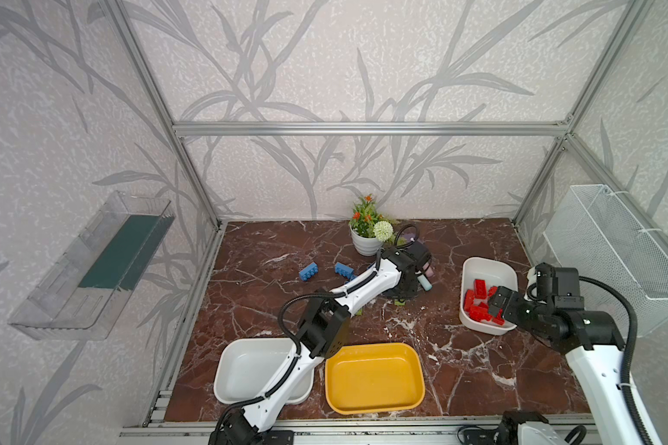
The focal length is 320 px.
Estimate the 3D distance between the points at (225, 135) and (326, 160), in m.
0.324
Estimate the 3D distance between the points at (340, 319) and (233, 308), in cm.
51.9
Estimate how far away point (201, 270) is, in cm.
114.2
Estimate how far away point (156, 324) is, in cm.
91.3
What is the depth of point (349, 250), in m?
1.144
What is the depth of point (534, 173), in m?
1.111
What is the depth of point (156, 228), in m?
0.712
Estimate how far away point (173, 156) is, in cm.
100.0
